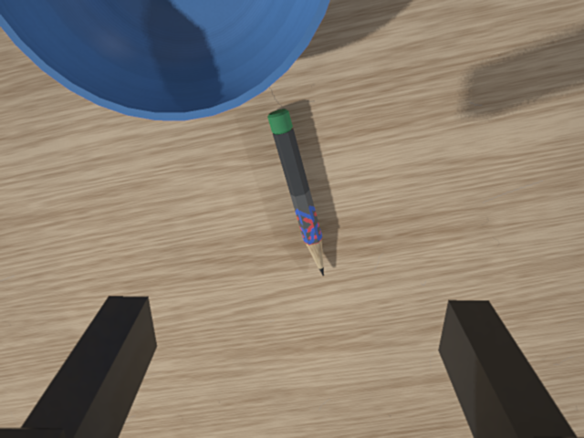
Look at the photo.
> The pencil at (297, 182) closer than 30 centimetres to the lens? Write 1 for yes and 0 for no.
1
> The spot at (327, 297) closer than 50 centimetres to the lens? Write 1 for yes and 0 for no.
1
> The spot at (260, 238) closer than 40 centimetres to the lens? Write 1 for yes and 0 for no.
1
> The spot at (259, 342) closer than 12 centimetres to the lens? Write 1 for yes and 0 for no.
0
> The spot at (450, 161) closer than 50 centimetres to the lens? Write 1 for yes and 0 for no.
1
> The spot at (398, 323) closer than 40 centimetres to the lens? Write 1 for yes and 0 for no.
1
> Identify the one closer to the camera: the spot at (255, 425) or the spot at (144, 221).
The spot at (144, 221)
